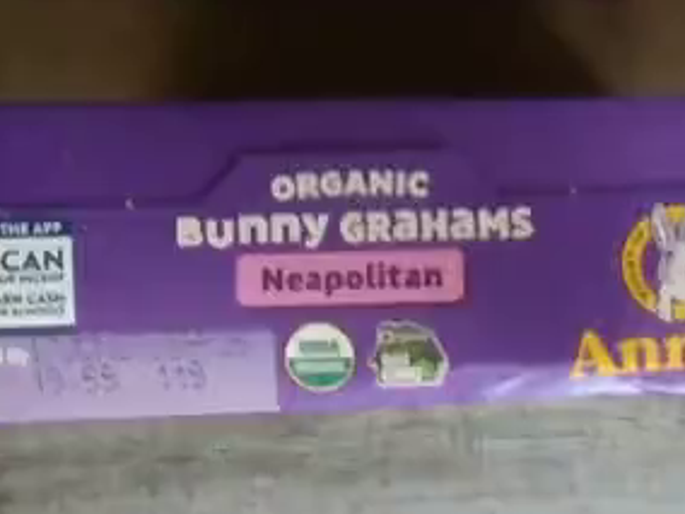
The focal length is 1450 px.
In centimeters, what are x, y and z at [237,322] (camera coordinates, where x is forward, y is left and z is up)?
(20.4, 1.5, -0.9)

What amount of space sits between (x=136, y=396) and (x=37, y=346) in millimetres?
16

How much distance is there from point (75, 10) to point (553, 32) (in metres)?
0.136

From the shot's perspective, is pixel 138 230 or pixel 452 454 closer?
pixel 138 230

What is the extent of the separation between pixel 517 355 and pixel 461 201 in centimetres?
2.3

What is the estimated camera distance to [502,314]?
20.0 cm

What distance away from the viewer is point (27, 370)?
207 mm

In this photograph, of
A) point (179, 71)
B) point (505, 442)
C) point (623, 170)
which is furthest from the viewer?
point (505, 442)

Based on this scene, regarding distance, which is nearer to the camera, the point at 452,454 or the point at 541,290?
the point at 541,290

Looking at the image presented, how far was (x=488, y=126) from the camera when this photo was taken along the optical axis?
0.657 ft

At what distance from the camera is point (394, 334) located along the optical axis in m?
0.202

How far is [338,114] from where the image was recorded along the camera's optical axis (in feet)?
0.663

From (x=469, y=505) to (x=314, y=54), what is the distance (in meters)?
0.159

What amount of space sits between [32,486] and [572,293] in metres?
0.325

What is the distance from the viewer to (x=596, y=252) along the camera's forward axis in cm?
19.9

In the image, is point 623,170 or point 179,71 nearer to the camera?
point 623,170

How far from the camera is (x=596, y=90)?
40.1cm

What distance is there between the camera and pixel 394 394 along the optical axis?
0.668 feet

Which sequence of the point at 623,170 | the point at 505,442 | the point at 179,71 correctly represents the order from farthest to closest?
the point at 505,442, the point at 179,71, the point at 623,170

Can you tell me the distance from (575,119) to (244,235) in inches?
1.92

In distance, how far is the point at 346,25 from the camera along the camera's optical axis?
40.8cm

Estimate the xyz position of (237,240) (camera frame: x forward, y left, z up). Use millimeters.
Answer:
(203, 15, 2)

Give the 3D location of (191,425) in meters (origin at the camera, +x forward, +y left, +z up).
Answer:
(0.482, 0.050, -0.055)
